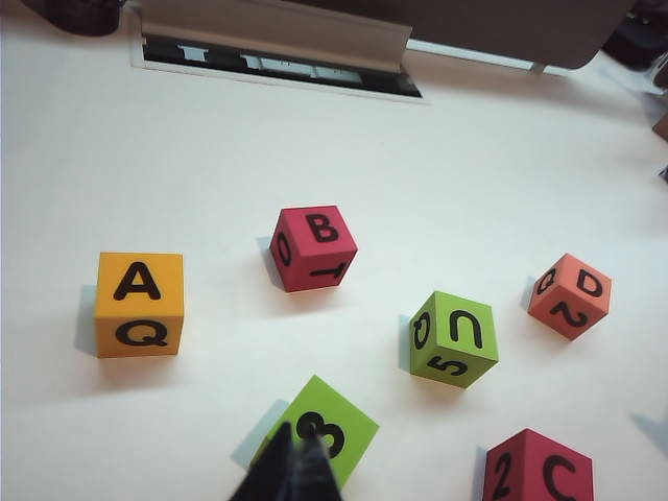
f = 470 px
[request] Going by the picture, should the block at (x=140, y=286) be shifted right or left to make it less off-centre?
a. left
b. right
[reply] b
[request] Which side of the cube at (x=453, y=339), left or right as the camera sees it, would you poke so that it slides farther from the block at (x=140, y=286)?
a. right
b. left
[reply] b
[request] Splitting the photo down the middle, which half would be safe to throw away if the cube at (x=453, y=339) is needed, left or right?
a. right
b. left
[reply] b
